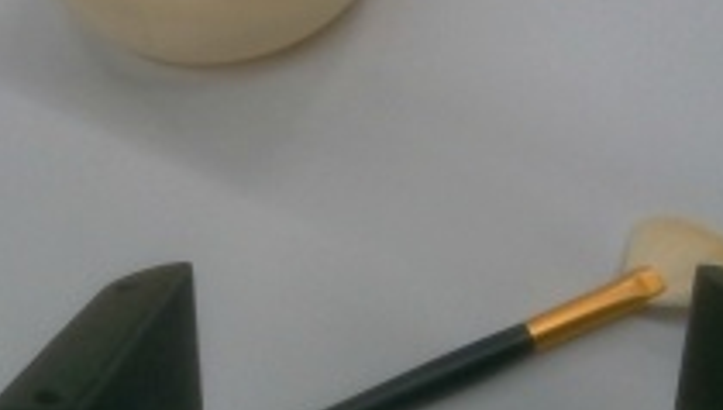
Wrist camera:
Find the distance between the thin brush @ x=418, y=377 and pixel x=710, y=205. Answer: 9.0 centimetres
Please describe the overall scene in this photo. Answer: A slender brush-like tool with a black handle and a gold-coloured metal section lies on a plain, light grey surface, its far end next to a small cream-coloured object. Part of another cream-coloured object with a rounded edge is visible at the top left. Two dark gripper fingers appear at the lower left and lower right edges of the view.
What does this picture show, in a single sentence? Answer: The picture shows a black and gold brush-like tool and two cream-coloured objects on a light grey surface, viewed between the dark fingers of a gripper.
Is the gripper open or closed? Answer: The gripper is open.
